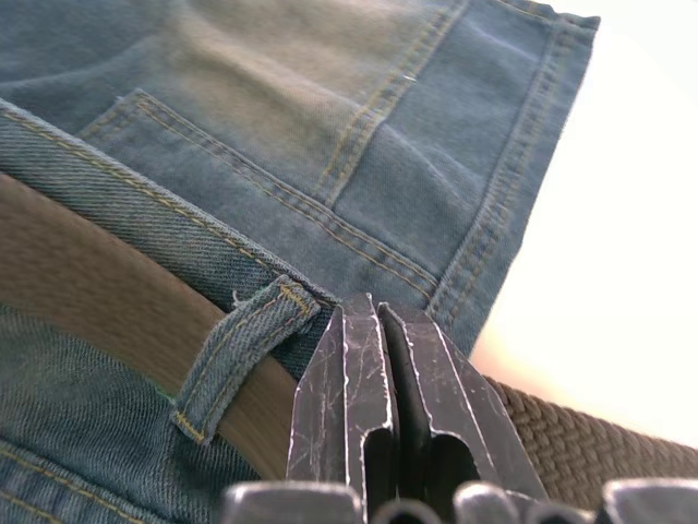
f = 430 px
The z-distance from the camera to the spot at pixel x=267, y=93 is nineteen centimetres.
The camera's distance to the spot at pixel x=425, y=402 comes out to six centimetres.
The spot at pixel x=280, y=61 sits twenty centimetres from the camera.
